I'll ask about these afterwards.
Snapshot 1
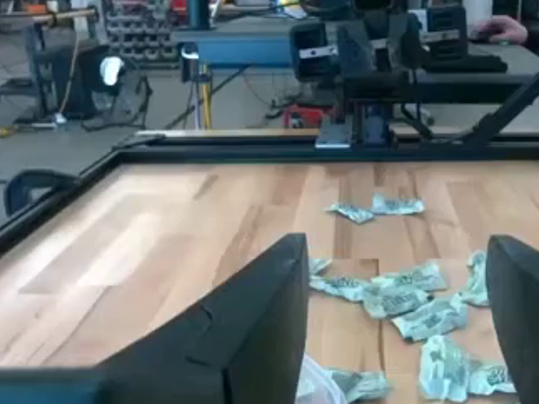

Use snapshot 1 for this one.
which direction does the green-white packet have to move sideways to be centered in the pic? left
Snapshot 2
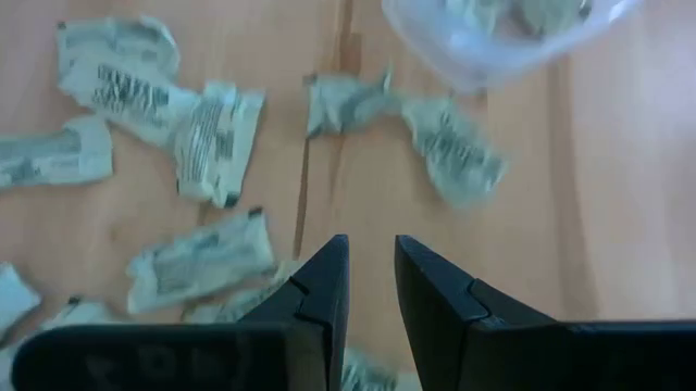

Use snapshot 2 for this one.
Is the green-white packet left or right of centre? left
